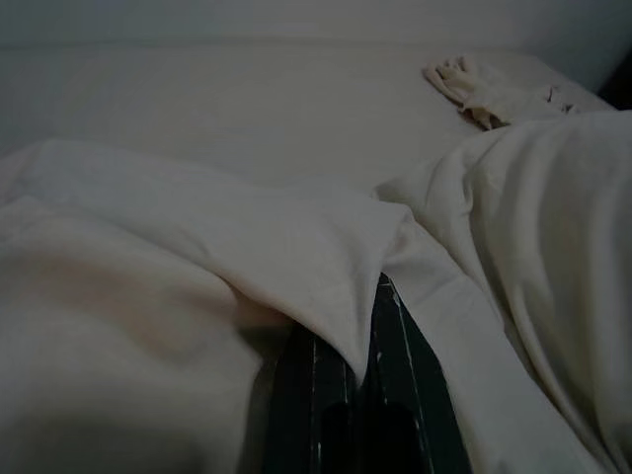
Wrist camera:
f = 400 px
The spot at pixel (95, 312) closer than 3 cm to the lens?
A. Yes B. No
B
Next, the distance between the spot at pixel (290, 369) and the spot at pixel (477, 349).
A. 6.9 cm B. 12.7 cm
A
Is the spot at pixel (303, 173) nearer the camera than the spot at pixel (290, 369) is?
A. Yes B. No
B
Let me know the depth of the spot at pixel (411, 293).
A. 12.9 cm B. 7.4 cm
A
